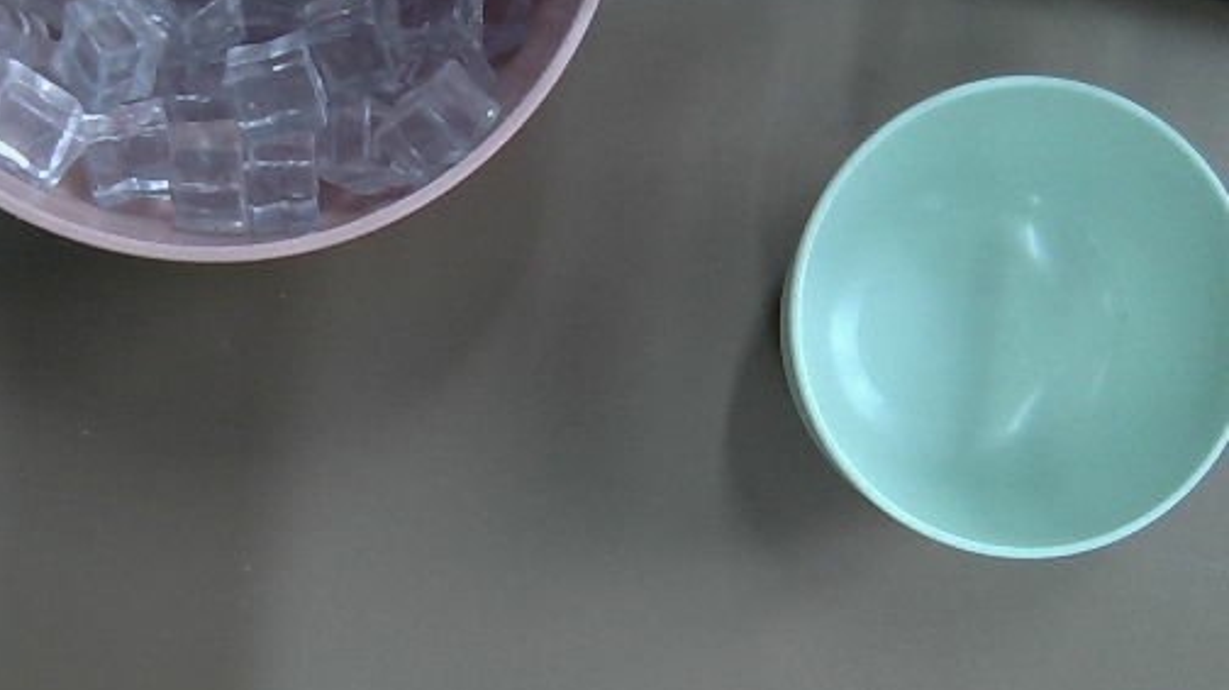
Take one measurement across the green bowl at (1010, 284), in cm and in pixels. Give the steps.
Physical size ≈ 13.4 cm
Edge pixels: (1005, 79), (1005, 554)
Size in pixels = 554 - 79 = 475 px
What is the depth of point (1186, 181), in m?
0.322
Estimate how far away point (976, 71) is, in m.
0.373
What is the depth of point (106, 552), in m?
0.360
